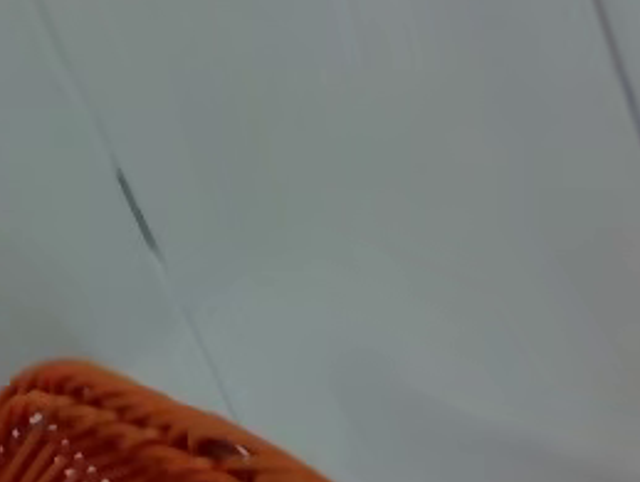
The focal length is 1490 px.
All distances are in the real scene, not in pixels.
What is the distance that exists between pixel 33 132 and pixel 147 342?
130 mm

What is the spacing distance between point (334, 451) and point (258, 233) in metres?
0.122

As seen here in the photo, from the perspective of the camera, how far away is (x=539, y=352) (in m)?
0.472

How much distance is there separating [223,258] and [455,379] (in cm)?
16.1

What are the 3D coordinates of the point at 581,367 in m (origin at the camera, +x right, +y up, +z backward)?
(0.080, -0.038, -0.456)

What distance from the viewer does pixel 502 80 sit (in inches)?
16.11

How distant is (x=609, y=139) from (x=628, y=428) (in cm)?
10.9

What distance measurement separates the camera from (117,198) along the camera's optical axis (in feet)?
2.422

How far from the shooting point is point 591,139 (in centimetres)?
39.0

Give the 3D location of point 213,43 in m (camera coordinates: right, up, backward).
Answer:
(-0.039, 0.073, -0.550)

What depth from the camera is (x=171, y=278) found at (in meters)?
0.736

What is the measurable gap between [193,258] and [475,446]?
19.6cm

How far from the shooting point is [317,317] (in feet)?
1.994

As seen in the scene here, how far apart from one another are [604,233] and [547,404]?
96 millimetres

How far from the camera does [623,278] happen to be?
41.2 centimetres

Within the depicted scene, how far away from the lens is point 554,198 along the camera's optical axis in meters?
0.419

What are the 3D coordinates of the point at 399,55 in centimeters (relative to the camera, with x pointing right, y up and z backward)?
(2.4, 5.6, -44.8)

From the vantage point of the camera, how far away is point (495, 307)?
480 mm
